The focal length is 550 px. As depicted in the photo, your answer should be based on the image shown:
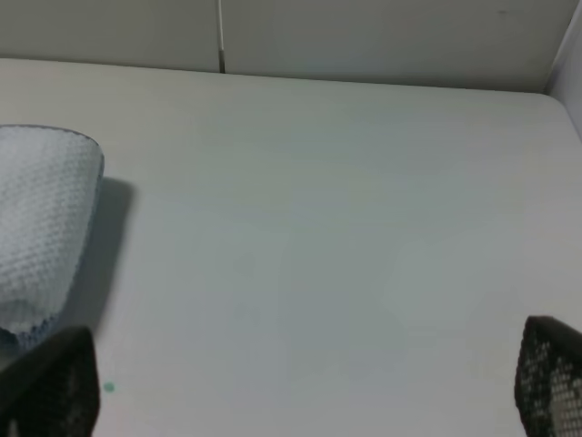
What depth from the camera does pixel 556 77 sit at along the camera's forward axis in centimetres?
70.1

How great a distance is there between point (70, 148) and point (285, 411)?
28.2cm

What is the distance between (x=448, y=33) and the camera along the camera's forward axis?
0.668m

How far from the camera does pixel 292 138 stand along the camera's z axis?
0.586 metres

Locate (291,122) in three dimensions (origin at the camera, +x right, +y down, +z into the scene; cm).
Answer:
(-0.2, -10.6, 60.6)

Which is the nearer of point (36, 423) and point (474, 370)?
point (36, 423)

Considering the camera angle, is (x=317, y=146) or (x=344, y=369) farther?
(x=317, y=146)

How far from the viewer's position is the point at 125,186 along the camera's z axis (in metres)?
0.524

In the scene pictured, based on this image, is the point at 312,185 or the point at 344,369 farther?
the point at 312,185

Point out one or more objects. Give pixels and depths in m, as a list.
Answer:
- towel [41, 228]: 0.425 m

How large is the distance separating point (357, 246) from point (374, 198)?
0.064 meters

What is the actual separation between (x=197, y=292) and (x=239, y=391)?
9.2 centimetres

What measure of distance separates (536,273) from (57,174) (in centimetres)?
41.0

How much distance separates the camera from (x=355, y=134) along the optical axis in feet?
1.958

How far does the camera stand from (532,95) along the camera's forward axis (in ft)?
2.188

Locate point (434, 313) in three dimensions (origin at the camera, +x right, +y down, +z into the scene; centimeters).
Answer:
(11.3, 7.5, 44.4)

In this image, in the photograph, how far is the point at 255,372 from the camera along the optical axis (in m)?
0.400

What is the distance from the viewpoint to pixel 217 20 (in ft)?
2.159
